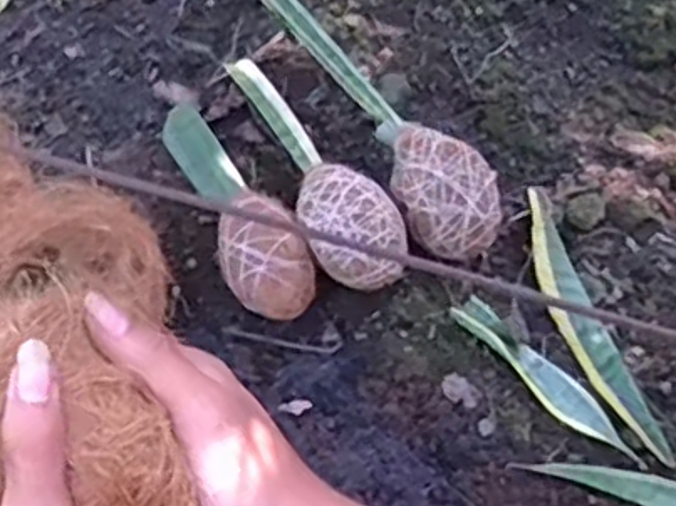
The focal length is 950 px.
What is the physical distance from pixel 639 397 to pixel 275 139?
369 mm

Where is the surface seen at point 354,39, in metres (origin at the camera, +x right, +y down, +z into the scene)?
(0.016, -0.209, 0.930)

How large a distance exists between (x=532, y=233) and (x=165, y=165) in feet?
1.067

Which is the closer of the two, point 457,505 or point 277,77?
point 457,505

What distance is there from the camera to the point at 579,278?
0.790 metres

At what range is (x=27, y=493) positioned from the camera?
29.9cm

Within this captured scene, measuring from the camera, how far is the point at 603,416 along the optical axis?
2.408ft

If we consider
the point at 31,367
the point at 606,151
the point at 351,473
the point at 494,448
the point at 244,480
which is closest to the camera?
the point at 31,367

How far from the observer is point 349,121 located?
86.8 centimetres

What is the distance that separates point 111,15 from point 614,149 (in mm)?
500

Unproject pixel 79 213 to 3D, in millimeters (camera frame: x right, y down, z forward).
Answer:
(-187, -29, 676)

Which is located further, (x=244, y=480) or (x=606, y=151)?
(x=606, y=151)

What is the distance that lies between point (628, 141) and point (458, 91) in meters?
0.160

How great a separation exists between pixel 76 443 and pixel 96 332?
0.141ft

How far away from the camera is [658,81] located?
925 millimetres

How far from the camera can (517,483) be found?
2.354 feet

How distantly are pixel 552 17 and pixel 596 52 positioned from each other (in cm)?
5.7

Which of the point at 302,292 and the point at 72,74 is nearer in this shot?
the point at 302,292

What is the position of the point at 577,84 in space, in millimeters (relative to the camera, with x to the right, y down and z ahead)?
(227, -160, 918)

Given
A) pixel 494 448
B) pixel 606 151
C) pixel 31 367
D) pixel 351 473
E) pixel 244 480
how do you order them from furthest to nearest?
pixel 606 151, pixel 494 448, pixel 351 473, pixel 244 480, pixel 31 367

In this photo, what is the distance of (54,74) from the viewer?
0.889 meters

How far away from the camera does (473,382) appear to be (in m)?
0.746

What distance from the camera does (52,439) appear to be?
12.00 inches
